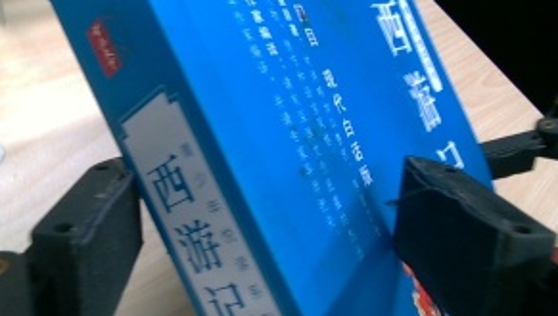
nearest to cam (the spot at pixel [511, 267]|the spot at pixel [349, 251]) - The spot at pixel [511, 267].
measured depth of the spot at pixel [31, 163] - 21.8 cm.
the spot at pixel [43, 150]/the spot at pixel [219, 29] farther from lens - The spot at pixel [43, 150].
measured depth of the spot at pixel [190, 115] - 9.1 cm.
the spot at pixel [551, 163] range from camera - 47.0 cm.
